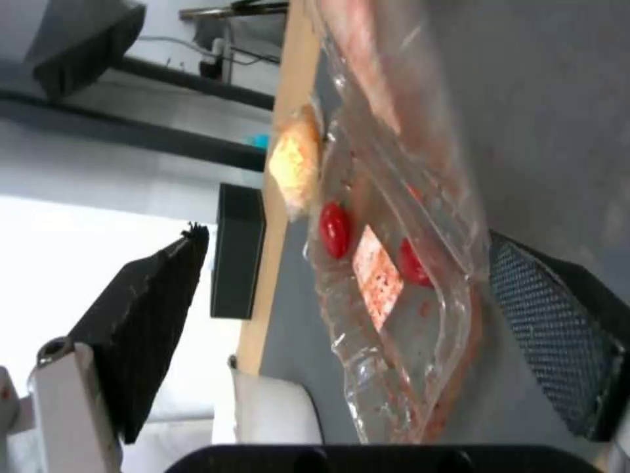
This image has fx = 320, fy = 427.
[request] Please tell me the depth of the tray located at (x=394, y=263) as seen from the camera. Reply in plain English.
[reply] The distance between the lens and the tray located at (x=394, y=263) is 213 millimetres.
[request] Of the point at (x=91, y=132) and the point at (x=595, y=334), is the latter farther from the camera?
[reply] no
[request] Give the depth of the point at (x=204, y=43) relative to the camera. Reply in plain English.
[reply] The scene depth at the point at (x=204, y=43) is 2175 millimetres.
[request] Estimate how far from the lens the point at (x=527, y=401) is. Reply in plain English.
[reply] In camera coordinates, the point at (x=527, y=401) has a depth of 134 millimetres.
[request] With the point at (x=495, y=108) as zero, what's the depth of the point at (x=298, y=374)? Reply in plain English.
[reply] Relative to the point at (x=495, y=108), the point at (x=298, y=374) is further back by 239 millimetres.
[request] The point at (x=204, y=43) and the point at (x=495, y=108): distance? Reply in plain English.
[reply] The vector from the point at (x=204, y=43) to the point at (x=495, y=108) has a length of 2377 millimetres.
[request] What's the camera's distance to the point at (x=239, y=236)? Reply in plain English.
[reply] The point at (x=239, y=236) is at a depth of 664 millimetres.
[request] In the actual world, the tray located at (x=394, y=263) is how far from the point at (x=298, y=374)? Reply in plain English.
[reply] The segment joining the tray located at (x=394, y=263) and the point at (x=298, y=374) has a length of 232 millimetres.
